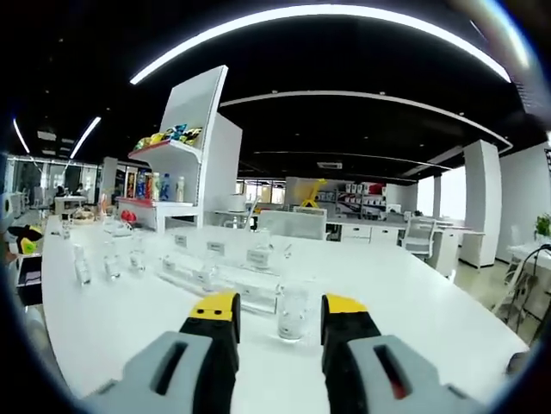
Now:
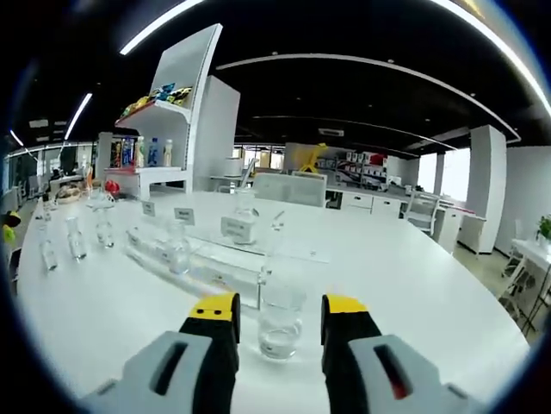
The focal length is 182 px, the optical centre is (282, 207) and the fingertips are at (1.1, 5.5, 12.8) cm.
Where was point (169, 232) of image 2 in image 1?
[201, 260]
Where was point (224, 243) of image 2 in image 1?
[245, 267]
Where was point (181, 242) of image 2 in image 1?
[212, 268]
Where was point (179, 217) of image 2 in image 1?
[211, 249]
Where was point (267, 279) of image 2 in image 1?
[281, 292]
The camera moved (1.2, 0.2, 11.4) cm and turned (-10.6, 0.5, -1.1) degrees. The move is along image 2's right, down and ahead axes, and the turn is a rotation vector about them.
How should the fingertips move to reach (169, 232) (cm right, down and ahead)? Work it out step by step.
Match in image 1: (201, 260)
Lens distortion: too large to triangulate
Depth by eye: about 27.5 cm
Right of the camera: about -20.1 cm
Down from the camera: about 4.4 cm
Offset = (right, down, depth) - fingertips = (-20.1, 4.4, 27.5) - (1.1, 5.5, 12.8) = (-21.2, -1.1, 14.7) cm
Would the fingertips close on that exact spot? no
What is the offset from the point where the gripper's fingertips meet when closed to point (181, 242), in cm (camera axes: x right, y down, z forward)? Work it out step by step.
Match in image 1: (212, 268)
Lens distortion: too large to triangulate
Depth by eye: about 26.4 cm
Right of the camera: about -16.8 cm
Down from the camera: about 5.8 cm
Offset = (right, down, depth) - fingertips = (-16.8, 5.8, 26.4) - (1.1, 5.5, 12.8) = (-17.9, 0.3, 13.6) cm
Would the fingertips close on that exact spot? no
